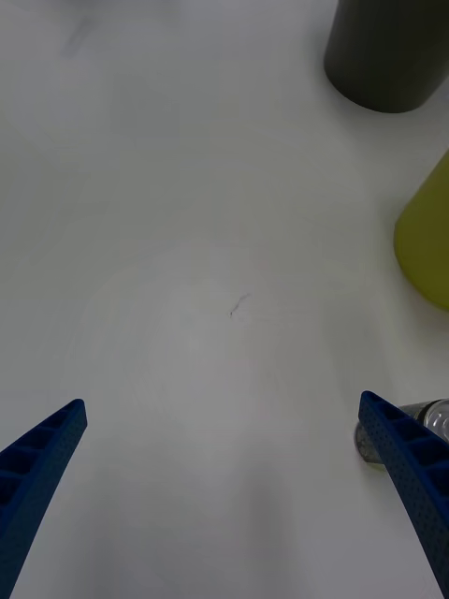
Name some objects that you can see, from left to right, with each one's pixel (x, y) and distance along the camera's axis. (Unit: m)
dark gray cup: [382, 55]; 0.412 m
yellow-green cup: [421, 241]; 0.346 m

